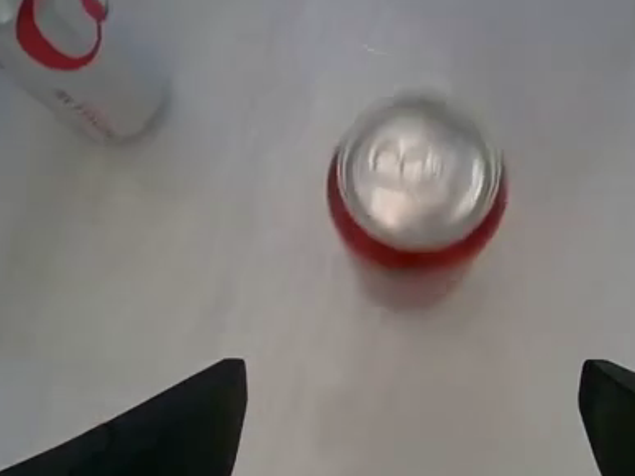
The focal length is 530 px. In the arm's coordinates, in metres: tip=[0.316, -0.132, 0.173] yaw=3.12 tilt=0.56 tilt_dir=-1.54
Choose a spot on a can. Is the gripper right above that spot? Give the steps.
Can: pixel (48, 35)
Spot straight below the gripper: (379, 398)
Gap right in the image ≈ -0.141 m
Gap up in the image ≈ 0.154 m
Image right, in the arm's axes = (cos(yaw), sin(yaw)) = (cos(3.12), sin(3.12)) = (-1.000, 0.022)
Image up, in the arm's axes = (-sin(yaw), cos(yaw)) = (-0.022, -1.000)
Move = gap right × image right + gap up × image up = -0.141 × (-1.000, 0.022) + 0.154 × (-0.022, -1.000) = (0.138, -0.157) m
Goal = tip + move = (0.316, -0.132) + (0.138, -0.157) = (0.454, -0.289) m
Length of the move = √(0.138² + (-0.157)²) = 0.209 m
Lined up (within 0.02 m)? 0.209 ≥ 0.02, so no
